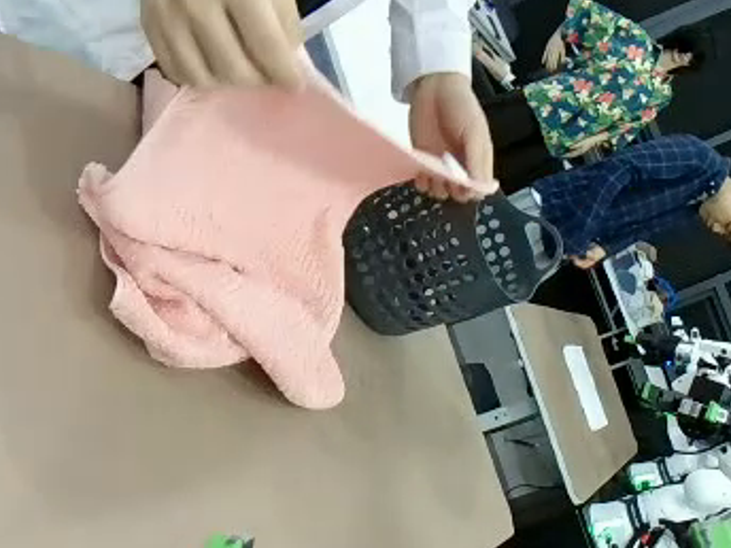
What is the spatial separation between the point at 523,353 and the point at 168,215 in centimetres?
153.2

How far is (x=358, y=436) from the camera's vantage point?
881 millimetres

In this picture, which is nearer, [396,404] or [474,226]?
[474,226]

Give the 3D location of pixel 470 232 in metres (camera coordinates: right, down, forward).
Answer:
(0.121, -0.049, 0.890)

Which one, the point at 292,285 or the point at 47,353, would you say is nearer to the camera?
the point at 47,353

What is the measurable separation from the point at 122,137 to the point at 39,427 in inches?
12.52

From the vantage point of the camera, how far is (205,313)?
2.155 ft

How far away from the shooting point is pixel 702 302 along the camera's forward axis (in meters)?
4.401

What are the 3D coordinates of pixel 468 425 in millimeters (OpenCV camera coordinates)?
(159, 238, 1184)

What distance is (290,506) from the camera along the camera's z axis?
717 millimetres

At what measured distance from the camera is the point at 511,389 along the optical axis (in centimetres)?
256.3

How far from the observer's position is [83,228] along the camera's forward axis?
626 millimetres

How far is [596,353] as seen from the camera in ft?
9.282

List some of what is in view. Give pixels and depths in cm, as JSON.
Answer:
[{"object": "towel", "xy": [230, 228], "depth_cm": 67.1}, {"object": "basket", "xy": [434, 260], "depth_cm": 92.3}]

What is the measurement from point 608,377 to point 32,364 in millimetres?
2665

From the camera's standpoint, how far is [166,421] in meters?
0.625

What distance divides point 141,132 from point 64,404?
316mm
